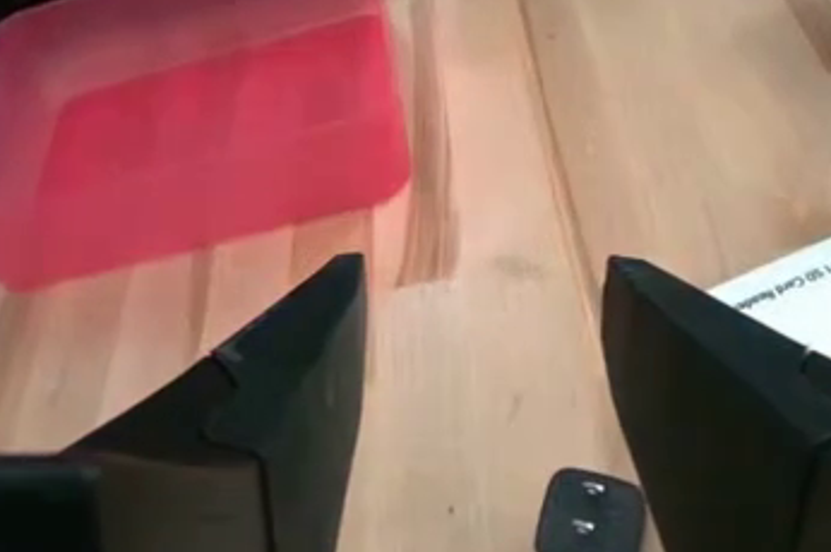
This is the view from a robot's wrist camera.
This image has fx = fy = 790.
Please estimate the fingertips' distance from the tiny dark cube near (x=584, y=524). The tiny dark cube near (x=584, y=524) is 0.168 m away.
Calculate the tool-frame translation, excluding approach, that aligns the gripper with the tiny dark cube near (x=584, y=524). Aligning the claw with the tiny dark cube near (x=584, y=524) in the gripper's own frame takes 0.040 m right and 0.135 m down.
